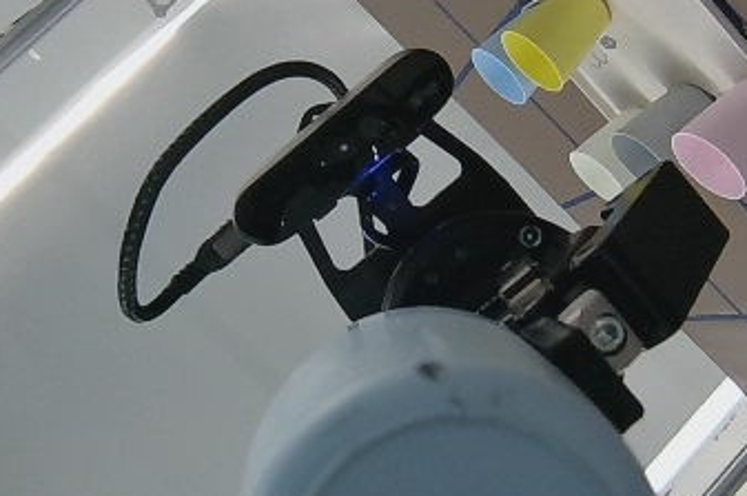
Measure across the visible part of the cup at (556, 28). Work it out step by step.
Actual size ≈ 6.9 cm
Edge pixels: (532, 4), (584, 56)
Size in the image = √((584 - 532)² + (56 - 4)²) = 74 px
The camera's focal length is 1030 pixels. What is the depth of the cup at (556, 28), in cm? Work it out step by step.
Depth = focal length · actual size / size in the image = 1030 · 6.9 / 74 = 96.0 cm
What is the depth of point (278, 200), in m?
0.323
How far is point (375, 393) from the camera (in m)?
0.158
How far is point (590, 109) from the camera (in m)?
1.180
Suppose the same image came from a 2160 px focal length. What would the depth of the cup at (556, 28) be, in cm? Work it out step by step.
Depth = focal length · actual size / size in the image = 2160 · 6.9 / 74 = 201.4 cm
